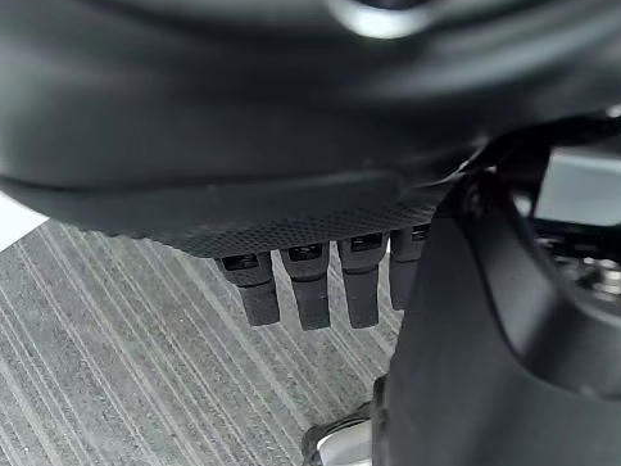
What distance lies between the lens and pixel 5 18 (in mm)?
49

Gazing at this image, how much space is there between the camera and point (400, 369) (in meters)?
0.081

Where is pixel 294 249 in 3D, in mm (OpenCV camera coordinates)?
(-5, 6, 130)

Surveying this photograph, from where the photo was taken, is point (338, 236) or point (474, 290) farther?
point (338, 236)

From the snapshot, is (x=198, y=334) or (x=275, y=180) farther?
(x=198, y=334)

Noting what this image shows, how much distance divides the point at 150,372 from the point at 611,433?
579 mm

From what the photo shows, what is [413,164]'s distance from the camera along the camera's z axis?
5.9cm

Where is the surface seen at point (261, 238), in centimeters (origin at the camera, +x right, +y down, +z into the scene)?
(-1.2, 0.1, 9.9)

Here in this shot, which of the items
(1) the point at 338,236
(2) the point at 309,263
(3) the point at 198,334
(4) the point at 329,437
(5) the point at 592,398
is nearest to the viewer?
(5) the point at 592,398

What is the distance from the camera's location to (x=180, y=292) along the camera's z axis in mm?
565

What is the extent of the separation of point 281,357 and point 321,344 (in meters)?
0.056

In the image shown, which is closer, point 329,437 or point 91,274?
point 329,437

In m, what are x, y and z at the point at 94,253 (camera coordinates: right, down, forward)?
(-0.308, 0.030, 0.592)

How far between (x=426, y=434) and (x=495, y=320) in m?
0.033

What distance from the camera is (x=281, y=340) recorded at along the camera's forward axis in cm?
52.9

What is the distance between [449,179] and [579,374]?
0.035 m

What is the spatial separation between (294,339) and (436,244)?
48.7 centimetres

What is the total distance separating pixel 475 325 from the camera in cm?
5.4

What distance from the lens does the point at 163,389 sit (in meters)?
0.535

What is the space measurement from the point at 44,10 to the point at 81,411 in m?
0.616

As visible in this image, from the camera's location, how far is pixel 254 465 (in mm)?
495

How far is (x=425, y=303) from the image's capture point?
2.65 inches

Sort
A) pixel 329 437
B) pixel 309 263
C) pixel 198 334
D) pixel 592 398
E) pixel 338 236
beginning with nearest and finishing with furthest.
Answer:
pixel 592 398, pixel 338 236, pixel 309 263, pixel 329 437, pixel 198 334
